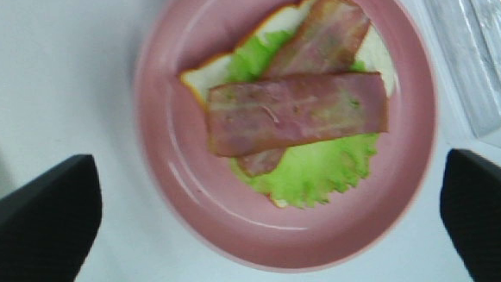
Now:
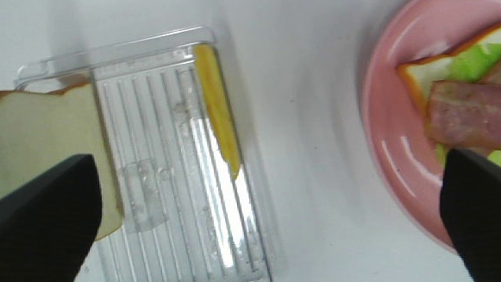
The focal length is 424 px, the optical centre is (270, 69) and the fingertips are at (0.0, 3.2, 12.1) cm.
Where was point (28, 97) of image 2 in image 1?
out of view
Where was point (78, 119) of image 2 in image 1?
out of view
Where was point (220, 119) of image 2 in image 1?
out of view
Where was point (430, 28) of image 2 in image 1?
[206, 24]
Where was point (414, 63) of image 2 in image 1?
[192, 67]
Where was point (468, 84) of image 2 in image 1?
[250, 82]
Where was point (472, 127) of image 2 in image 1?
[261, 129]
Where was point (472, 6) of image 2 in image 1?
out of view
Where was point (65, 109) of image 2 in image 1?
out of view
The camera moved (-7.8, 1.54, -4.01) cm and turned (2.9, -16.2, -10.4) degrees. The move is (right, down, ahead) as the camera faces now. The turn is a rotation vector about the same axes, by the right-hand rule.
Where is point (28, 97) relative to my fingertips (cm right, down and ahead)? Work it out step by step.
Same point in image 1: out of view, so can't triangulate
Depth ≈ 24.7 cm
Right of the camera = (x - centre x) × depth / focal length = (28 - 270) × 24.7 / 424 = -14.1 cm
Down from the camera = (y - centre y) × depth / focal length = (97 - 69) × 24.7 / 424 = 1.6 cm
Offset = (right, down, depth) - fingertips = (-14.1, 1.6, 24.7) - (0.0, 3.2, 12.1) = (-14.1, -1.6, 12.6) cm
Would the fingertips close on that exact spot? no
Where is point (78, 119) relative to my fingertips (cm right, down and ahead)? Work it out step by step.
Same point in image 1: out of view, so can't triangulate
Depth ≈ 29.1 cm
Right of the camera ≈ -13.0 cm
Down from the camera ≈ 3.4 cm
Offset = (right, down, depth) - fingertips = (-13.0, 3.4, 29.1) - (0.0, 3.2, 12.1) = (-13.0, 0.2, 17.0) cm
Would the fingertips close on that exact spot? no
